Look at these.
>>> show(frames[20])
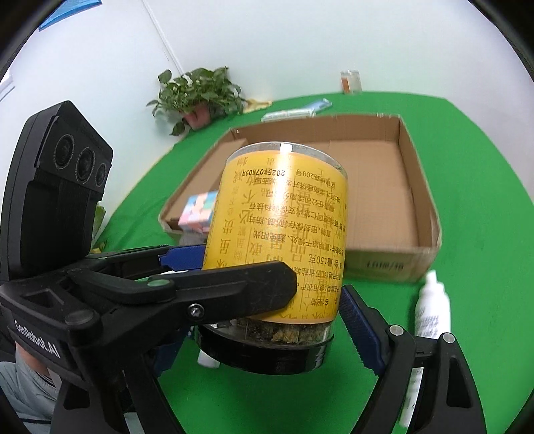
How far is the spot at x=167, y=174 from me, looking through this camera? about 738 mm
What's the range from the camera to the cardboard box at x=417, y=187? about 283 mm
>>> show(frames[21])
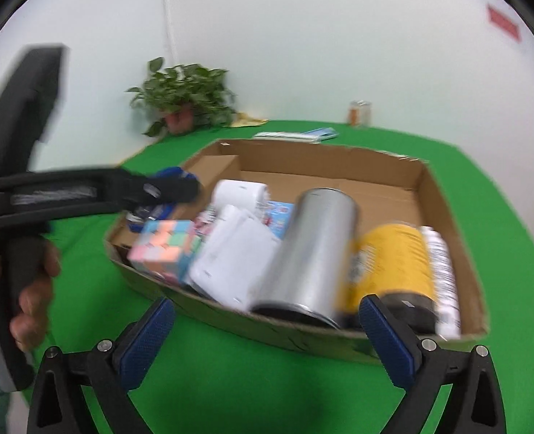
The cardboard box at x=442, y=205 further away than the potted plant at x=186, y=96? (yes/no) no
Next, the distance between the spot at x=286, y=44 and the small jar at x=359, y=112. about 400 mm
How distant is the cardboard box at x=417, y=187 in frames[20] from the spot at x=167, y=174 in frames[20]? about 812 mm
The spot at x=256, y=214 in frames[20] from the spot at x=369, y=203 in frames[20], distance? about 310 mm
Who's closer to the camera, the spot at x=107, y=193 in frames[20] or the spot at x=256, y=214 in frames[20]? the spot at x=256, y=214 in frames[20]
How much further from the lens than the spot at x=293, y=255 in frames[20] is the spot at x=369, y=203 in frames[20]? about 246 mm
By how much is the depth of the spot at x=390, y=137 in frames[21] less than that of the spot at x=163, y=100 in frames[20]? 151 mm
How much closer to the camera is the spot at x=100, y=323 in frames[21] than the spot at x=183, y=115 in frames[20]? 734 mm
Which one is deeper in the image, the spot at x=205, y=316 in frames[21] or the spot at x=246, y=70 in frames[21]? the spot at x=246, y=70 in frames[21]
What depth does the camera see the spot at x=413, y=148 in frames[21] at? about 611 mm
